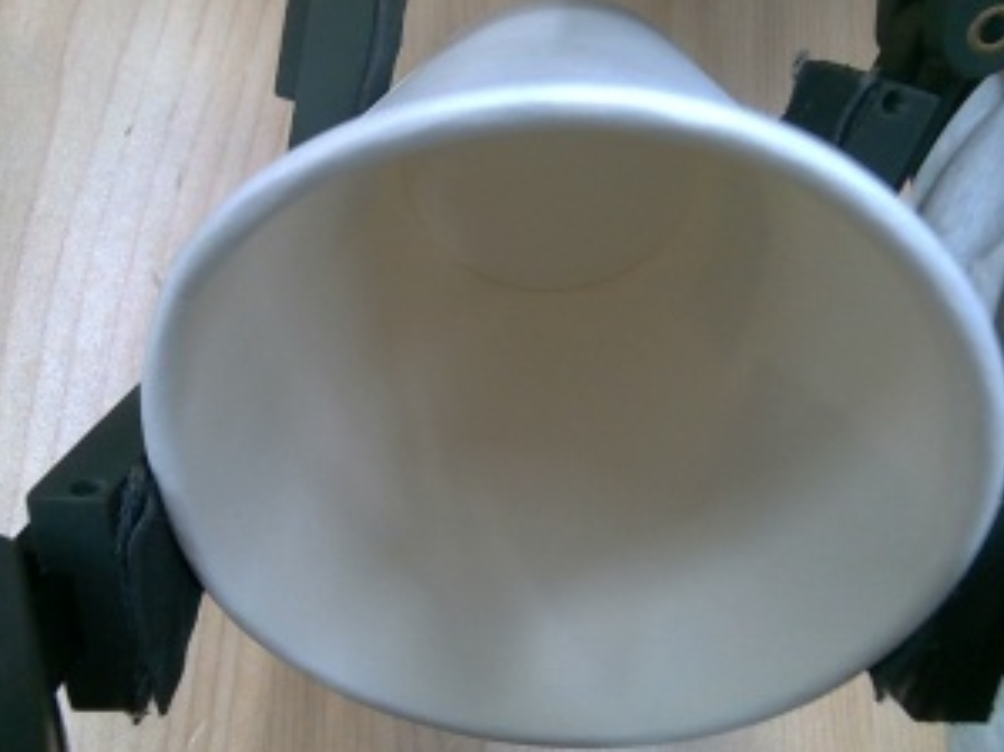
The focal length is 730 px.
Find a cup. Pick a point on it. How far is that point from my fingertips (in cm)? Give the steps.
Where the fingertips would meet: pixel (482, 441), depth ≈ 11.4 cm
Cup: pixel (532, 300), depth ≈ 11.7 cm
Forward = object depth − fingertip depth = 11.7 − 11.4 = 0.3 cm
Right of the fingertips ≈ 0.8 cm
Down from the fingertips ≈ -2.2 cm
Straight-line distance = √(forward² + right² + down²) = √(0.3² + 0.8² + (-2.2)²) = 2.4 cm
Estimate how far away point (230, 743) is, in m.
0.151
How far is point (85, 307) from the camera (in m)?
0.164
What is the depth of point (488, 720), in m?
0.081
